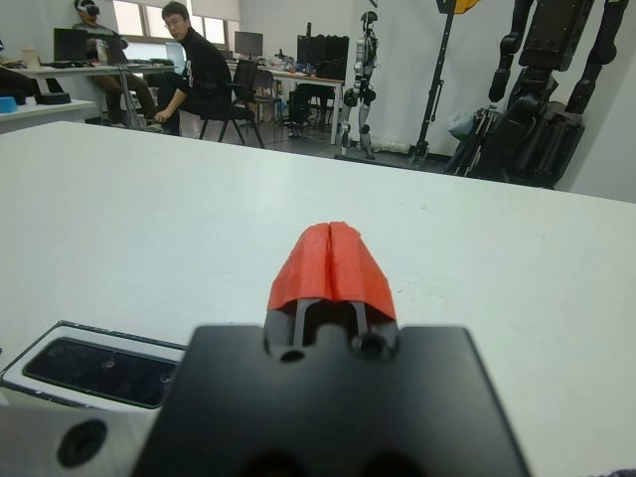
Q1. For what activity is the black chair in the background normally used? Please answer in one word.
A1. Sitting

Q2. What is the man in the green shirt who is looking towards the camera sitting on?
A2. The man looking towards the camera is wearing a black top rather than a green shirt, and he is sitting on a dark chair.

Q3. Find the distance between the box at <21, 370> and the camera.
A3. 16.1 cm

Q4. Give me the range from the camera to the spot at pixel <537, 309>.
A4. 27.0 cm

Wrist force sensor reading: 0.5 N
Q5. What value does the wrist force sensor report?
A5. The wrist force sensor reports 0.5 N.

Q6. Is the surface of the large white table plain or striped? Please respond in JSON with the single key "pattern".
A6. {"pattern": "plain"}

